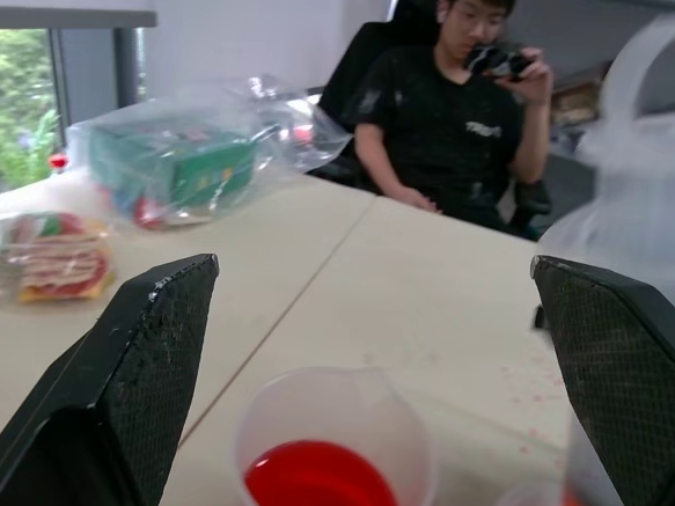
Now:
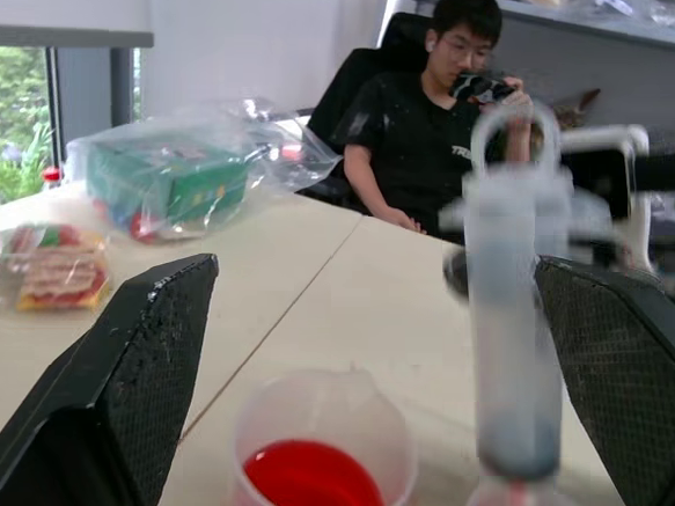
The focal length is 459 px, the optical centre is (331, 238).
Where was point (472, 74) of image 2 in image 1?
[488, 46]
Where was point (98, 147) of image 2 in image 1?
[99, 131]
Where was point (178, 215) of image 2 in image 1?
[183, 200]
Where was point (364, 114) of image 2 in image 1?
[375, 90]
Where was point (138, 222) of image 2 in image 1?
[142, 208]
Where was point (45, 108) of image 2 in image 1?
[54, 93]
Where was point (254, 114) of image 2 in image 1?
[260, 92]
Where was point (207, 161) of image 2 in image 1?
[212, 143]
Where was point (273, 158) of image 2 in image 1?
[281, 138]
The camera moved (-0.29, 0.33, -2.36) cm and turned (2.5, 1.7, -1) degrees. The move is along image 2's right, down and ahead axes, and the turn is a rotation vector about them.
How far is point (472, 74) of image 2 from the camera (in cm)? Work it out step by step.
Match in image 1: (488, 46)
Lens distortion: small
Without the rotation = (488, 46) rotated by (-2.5, -1.7, 1) degrees = (474, 73)
Parallax in x = 474 − 472 = 2 px, too small to triangulate
Estimated depth ≈ 111.6 cm
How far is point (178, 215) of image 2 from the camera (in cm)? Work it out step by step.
Match in image 1: (183, 200)
Lens distortion: small
Without the rotation = (183, 200) rotated by (-2.5, -1.7, 1) degrees = (169, 217)
Parallax in x = 169 − 178 = -9 px, too small to triangulate
Estimated depth ≈ 54.8 cm
